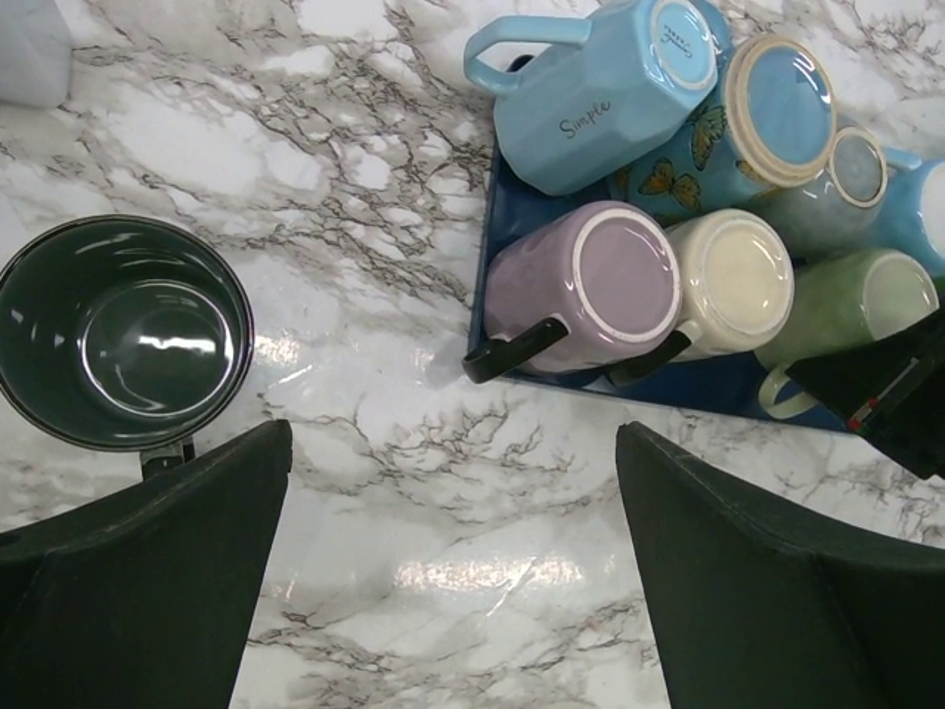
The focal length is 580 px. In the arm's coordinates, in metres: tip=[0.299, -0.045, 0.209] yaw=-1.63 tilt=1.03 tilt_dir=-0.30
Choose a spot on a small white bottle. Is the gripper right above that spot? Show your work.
Small white bottle: pixel (34, 33)
Where the gripper would land: (343, 430)
Offset right in the image: about -0.145 m
Offset up in the image: about 0.177 m
Image right, in the arm's axes = (cos(yaw), sin(yaw)) = (cos(-1.63), sin(-1.63)) = (-0.059, -0.998)
Image up, in the arm's axes = (-sin(yaw), cos(yaw)) = (0.998, -0.059)
Move = offset right * image right + offset up * image up = -0.145 * (-0.059, -0.998) + 0.177 * (0.998, -0.059) = (0.185, 0.134) m
New position = tip + move = (0.299, -0.045) + (0.185, 0.134) = (0.484, 0.089) m
Length of the move = sqrt(0.185^2 + 0.134^2) = 0.228 m
Lined up (within 0.02 m)? 0.228 >= 0.02, so no
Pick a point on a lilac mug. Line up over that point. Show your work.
Lilac mug: pixel (585, 291)
Where the gripper would land: (343, 430)
Offset right in the image: about 0.103 m
Offset up in the image: about 0.068 m
Image right, in the arm's axes = (cos(yaw), sin(yaw)) = (cos(-1.63), sin(-1.63)) = (-0.059, -0.998)
Image up, in the arm's axes = (-sin(yaw), cos(yaw)) = (0.998, -0.059)
Move = offset right * image right + offset up * image up = 0.103 * (-0.059, -0.998) + 0.068 * (0.998, -0.059) = (0.062, -0.107) m
New position = tip + move = (0.299, -0.045) + (0.062, -0.107) = (0.361, -0.152) m
Length of the move = sqrt(0.062^2 + (-0.107)^2) = 0.124 m
Lined up before moving (within 0.02 m)? 0.124 >= 0.02, so no
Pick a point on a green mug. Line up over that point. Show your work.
Green mug: pixel (858, 299)
Where the gripper would land: (343, 430)
Offset right in the image: about 0.289 m
Offset up in the image: about 0.077 m
Image right, in the arm's axes = (cos(yaw), sin(yaw)) = (cos(-1.63), sin(-1.63)) = (-0.059, -0.998)
Image up, in the arm's axes = (-sin(yaw), cos(yaw)) = (0.998, -0.059)
Move = offset right * image right + offset up * image up = 0.289 * (-0.059, -0.998) + 0.077 * (0.998, -0.059) = (0.060, -0.293) m
New position = tip + move = (0.299, -0.045) + (0.060, -0.293) = (0.359, -0.338) m
Length of the move = sqrt(0.060^2 + (-0.293)^2) = 0.299 m
Lined up before moving (within 0.02 m)? 0.299 >= 0.02, so no
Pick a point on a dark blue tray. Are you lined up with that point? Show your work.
Dark blue tray: pixel (719, 384)
Where the gripper would land: (343, 430)
Offset right in the image: about 0.273 m
Offset up in the image: about 0.032 m
Image right, in the arm's axes = (cos(yaw), sin(yaw)) = (cos(-1.63), sin(-1.63)) = (-0.059, -0.998)
Image up, in the arm's axes = (-sin(yaw), cos(yaw)) = (0.998, -0.059)
Move = offset right * image right + offset up * image up = 0.273 * (-0.059, -0.998) + 0.032 * (0.998, -0.059) = (0.016, -0.274) m
New position = tip + move = (0.299, -0.045) + (0.016, -0.274) = (0.315, -0.319) m
Length of the move = sqrt(0.016^2 + (-0.274)^2) = 0.274 m
Lined up (within 0.02 m)? 0.274 >= 0.02, so no
